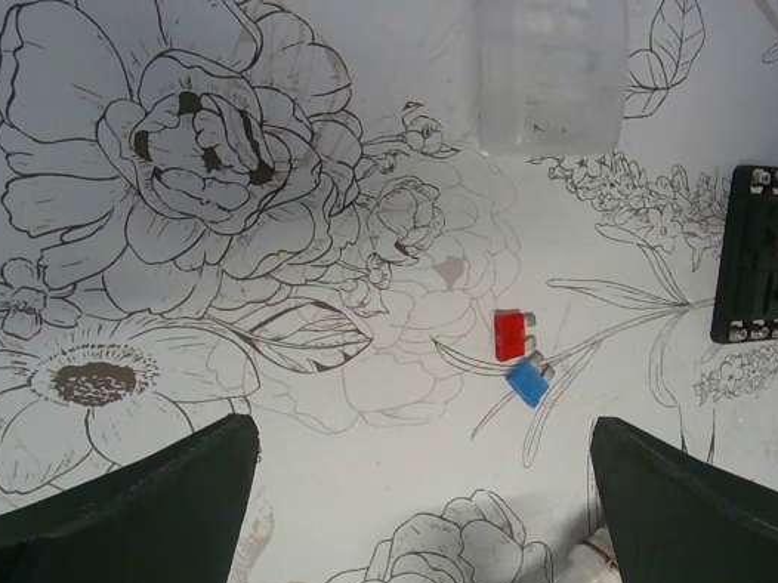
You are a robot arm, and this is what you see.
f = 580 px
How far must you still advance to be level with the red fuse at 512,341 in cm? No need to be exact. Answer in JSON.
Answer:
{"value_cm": 8}
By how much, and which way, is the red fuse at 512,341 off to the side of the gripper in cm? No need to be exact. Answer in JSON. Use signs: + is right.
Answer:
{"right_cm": 4}
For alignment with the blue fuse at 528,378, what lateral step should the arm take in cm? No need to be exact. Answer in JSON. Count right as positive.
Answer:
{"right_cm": 5}
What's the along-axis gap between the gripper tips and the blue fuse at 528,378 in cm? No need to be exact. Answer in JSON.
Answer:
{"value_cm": 7}
